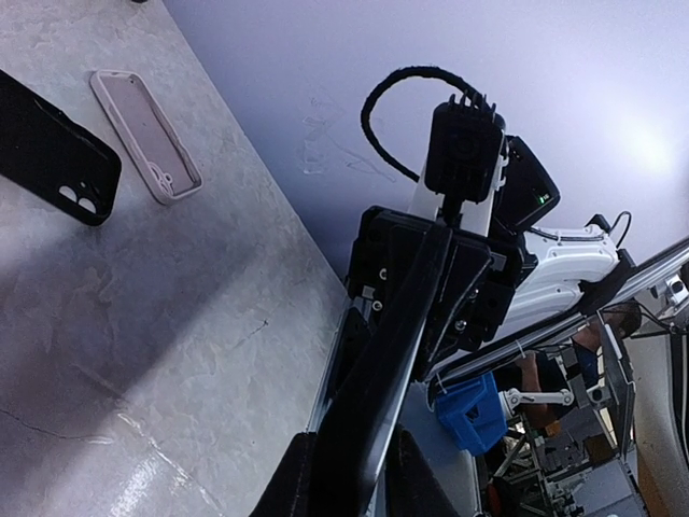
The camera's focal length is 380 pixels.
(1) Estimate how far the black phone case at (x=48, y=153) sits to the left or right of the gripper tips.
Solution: My estimate is 8.0 inches to the left.
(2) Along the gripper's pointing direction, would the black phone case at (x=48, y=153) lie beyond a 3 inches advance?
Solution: Yes.
